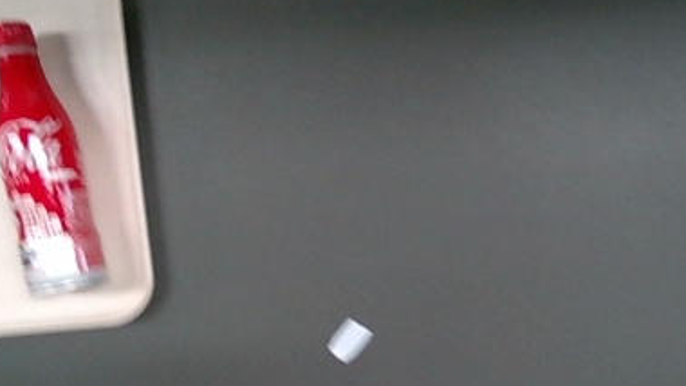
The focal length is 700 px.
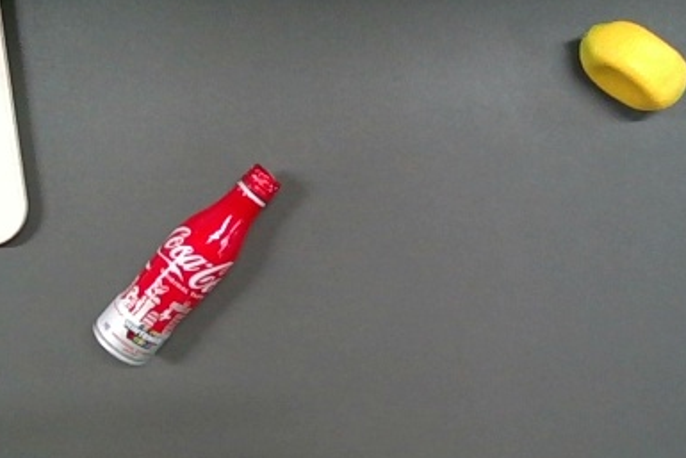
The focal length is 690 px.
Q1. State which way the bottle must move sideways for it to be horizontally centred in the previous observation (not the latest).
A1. right

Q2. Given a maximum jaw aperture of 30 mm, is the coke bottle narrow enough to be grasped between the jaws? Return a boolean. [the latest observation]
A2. false

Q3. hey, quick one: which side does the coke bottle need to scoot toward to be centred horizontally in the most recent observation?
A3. right

